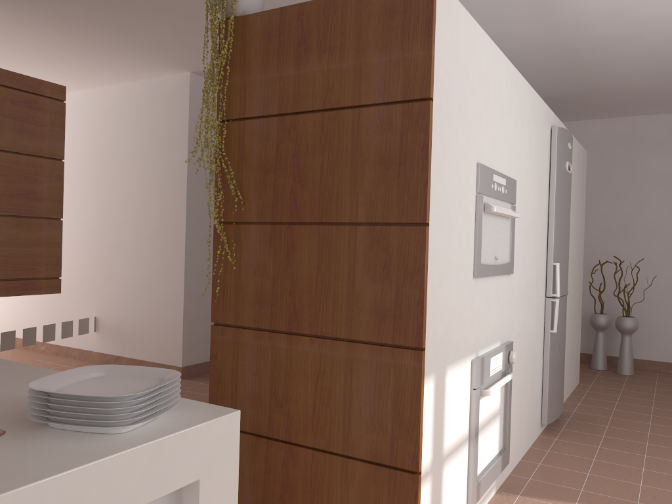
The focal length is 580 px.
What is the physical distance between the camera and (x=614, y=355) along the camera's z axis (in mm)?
5848

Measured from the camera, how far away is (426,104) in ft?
6.10

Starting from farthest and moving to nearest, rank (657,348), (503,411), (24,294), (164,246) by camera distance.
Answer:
(657,348)
(164,246)
(24,294)
(503,411)

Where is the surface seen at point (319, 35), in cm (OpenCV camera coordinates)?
(-6, -77, 206)

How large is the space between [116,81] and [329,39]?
362 cm

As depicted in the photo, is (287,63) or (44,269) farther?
(44,269)

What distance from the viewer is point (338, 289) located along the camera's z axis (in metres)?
2.02

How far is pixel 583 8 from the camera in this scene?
10.7 ft

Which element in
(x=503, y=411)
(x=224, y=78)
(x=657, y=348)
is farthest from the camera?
(x=657, y=348)

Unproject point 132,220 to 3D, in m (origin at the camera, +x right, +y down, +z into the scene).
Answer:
(-1.77, -0.28, 5.05)

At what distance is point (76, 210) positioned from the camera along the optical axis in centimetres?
543

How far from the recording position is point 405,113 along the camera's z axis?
1.90 meters

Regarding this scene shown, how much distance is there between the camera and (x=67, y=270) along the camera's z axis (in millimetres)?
5490

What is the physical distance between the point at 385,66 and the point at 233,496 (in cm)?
140

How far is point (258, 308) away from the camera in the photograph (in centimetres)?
219

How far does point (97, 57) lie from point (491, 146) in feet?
10.8

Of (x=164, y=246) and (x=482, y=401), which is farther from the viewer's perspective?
(x=164, y=246)

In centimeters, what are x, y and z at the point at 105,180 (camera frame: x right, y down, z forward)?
(-207, -64, 523)

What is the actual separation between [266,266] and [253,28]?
91 centimetres

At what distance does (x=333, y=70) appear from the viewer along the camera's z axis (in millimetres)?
2036

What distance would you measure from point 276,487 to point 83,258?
155 inches

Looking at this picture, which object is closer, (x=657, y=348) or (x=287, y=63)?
(x=287, y=63)

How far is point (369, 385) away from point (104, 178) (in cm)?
410
